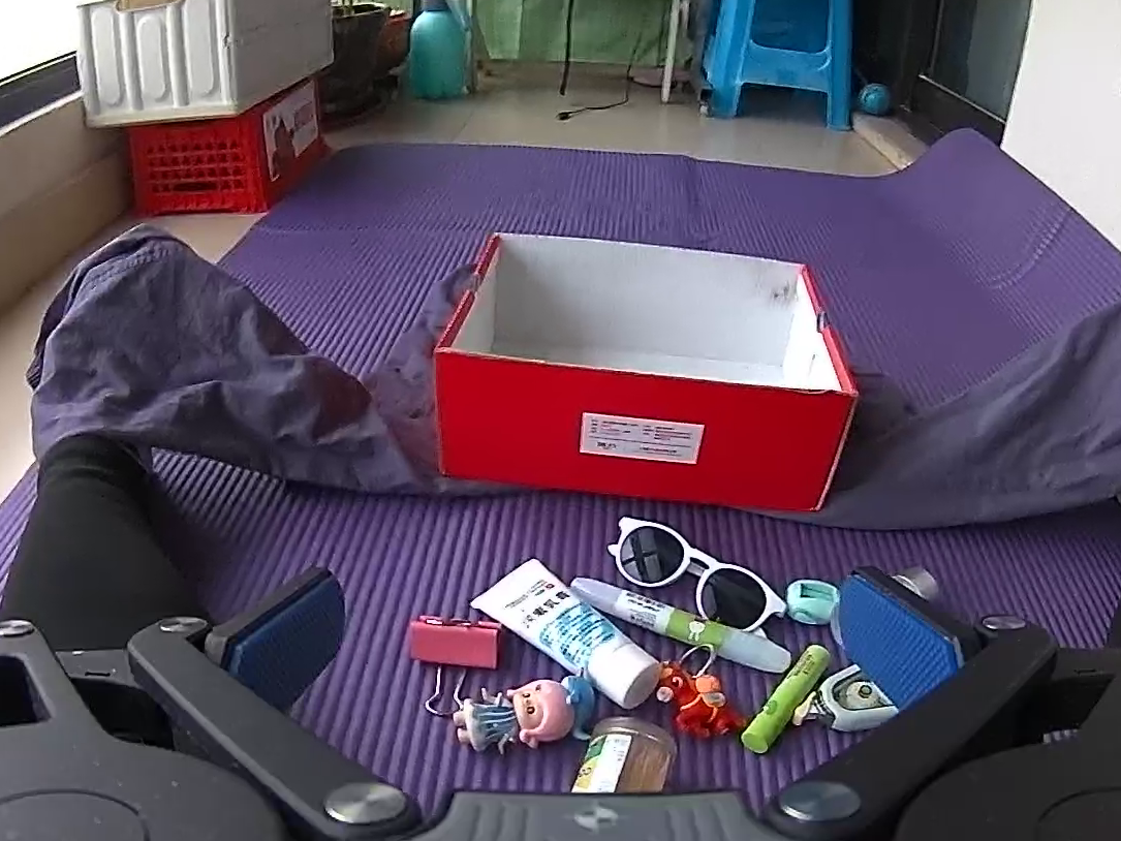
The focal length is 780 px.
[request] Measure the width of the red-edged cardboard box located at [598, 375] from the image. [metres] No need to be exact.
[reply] ~0.28 metres
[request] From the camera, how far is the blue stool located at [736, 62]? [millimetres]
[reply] ~1652 millimetres
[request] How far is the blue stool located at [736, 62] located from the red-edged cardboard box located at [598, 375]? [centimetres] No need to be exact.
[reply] ~141 centimetres
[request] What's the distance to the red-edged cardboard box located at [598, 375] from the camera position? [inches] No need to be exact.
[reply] ~20 inches
